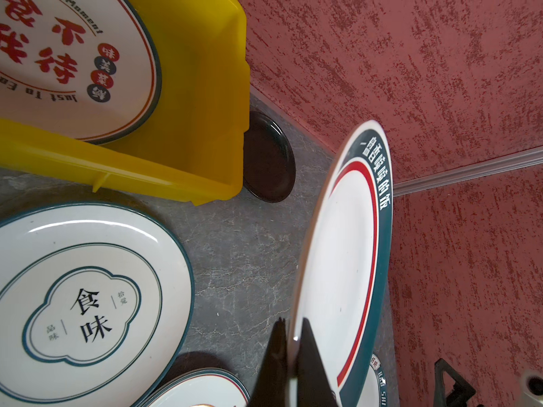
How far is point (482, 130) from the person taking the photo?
1.662ft

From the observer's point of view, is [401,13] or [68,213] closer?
[68,213]

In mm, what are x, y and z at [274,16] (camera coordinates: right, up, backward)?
(6, 257, -337)

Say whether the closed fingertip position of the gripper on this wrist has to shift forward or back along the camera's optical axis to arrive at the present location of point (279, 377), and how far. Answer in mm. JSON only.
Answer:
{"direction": "back", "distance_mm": 28}

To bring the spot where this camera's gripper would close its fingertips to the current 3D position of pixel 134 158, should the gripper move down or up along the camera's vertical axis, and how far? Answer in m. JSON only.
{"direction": "up", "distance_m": 0.082}

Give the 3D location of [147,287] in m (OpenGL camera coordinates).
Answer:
(-0.128, -0.082, -0.253)

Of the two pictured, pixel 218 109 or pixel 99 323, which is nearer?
pixel 99 323

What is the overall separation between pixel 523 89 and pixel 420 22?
0.917 feet

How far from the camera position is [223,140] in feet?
0.870

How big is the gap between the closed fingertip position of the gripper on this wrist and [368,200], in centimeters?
12.1

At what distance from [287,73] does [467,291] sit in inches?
28.89

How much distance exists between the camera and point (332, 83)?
1.414 feet

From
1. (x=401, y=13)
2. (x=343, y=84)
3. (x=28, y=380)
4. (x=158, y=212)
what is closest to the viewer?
(x=28, y=380)

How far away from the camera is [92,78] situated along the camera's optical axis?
0.798 feet

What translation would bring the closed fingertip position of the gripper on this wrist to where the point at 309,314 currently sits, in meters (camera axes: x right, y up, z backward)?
(0.013, -0.004, -0.025)

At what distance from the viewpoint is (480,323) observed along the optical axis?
580mm

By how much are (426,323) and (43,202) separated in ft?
2.902

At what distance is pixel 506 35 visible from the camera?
12.33 inches

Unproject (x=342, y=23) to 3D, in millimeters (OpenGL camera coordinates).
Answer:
(107, 251, -332)

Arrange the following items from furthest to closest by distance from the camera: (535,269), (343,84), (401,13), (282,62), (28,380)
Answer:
(535,269) → (343,84) → (282,62) → (401,13) → (28,380)

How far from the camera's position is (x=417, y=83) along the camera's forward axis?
408 mm

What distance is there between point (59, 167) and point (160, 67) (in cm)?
15.1

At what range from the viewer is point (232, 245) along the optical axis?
0.340 m

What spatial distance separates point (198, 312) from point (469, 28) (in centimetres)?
52.7

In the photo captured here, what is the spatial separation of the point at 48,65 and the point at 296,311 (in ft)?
0.965

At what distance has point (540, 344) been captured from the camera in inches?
19.49

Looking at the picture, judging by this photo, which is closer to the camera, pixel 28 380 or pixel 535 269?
pixel 28 380
